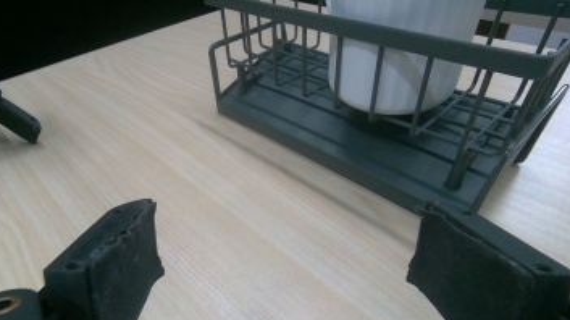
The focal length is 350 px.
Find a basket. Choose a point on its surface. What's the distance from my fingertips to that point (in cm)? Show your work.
Where the fingertips would meet: pixel (280, 214), depth: about 11.2 cm
Basket: pixel (425, 157), depth: about 22.5 cm
Ahead = object depth - fingertip depth = 22.5 - 11.2 = 11.3 cm
Right of the fingertips: about 10.2 cm
Down from the fingertips: about -3.0 cm
Distance = sqrt(ahead^2 + right^2 + down^2) = sqrt(11.3^2 + 10.2^2 + (-3.0)^2) = 15.5 cm
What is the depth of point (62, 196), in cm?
25.9
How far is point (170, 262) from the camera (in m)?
0.207
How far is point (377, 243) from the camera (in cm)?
20.6
